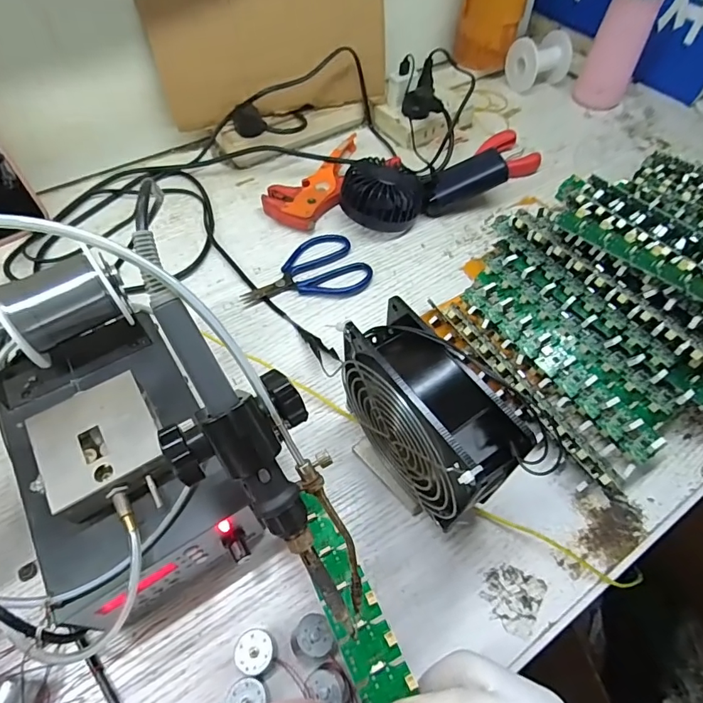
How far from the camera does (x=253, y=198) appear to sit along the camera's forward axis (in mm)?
521

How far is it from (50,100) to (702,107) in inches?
31.47

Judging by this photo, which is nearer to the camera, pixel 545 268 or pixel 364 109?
pixel 545 268

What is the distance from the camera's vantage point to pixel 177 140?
574 millimetres

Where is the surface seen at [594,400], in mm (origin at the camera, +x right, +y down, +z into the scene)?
(191, 38, 357)

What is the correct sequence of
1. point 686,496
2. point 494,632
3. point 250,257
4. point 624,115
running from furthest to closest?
point 624,115, point 250,257, point 686,496, point 494,632

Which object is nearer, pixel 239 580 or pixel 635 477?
pixel 239 580

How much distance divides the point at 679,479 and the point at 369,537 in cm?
23.8

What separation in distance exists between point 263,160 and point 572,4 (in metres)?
0.538

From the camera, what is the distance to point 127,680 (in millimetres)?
276

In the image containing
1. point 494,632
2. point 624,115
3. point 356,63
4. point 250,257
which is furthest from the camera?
point 624,115

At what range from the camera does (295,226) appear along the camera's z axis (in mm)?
487

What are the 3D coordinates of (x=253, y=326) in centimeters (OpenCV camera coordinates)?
(-9.2, -2.4, 42.6)

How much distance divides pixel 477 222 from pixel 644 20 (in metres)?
0.321

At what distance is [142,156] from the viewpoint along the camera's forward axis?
22.17 inches

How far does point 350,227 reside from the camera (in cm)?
49.3

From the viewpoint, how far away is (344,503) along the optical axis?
0.338 m

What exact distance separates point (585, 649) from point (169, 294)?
2.400ft

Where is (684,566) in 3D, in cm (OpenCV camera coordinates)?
(54.5, 35.2, 74.4)

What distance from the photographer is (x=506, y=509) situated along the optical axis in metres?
0.332

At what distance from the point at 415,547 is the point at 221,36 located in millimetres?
549

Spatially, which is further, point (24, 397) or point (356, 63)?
point (356, 63)

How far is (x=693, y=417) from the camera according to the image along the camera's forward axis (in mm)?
370
